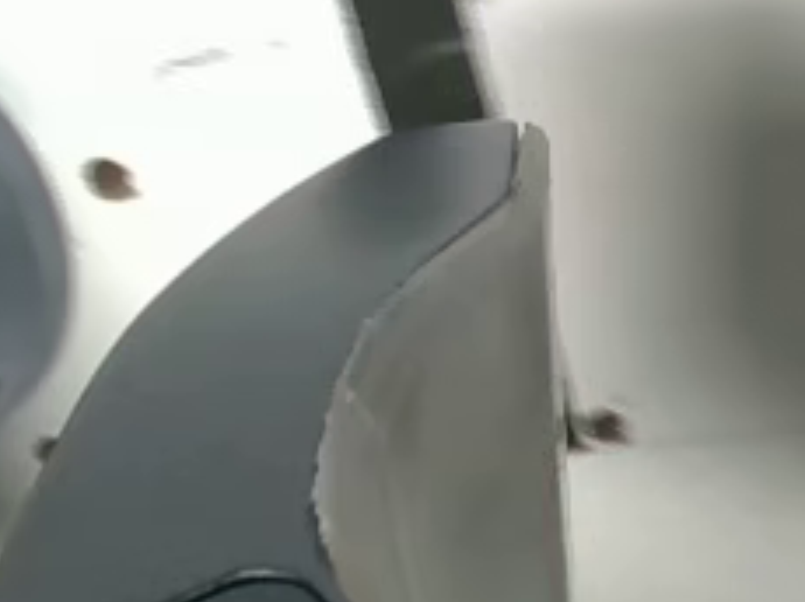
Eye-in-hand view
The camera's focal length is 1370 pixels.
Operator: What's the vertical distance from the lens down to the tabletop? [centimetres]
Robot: 20.8
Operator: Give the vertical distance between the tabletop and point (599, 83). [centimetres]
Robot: 0.0
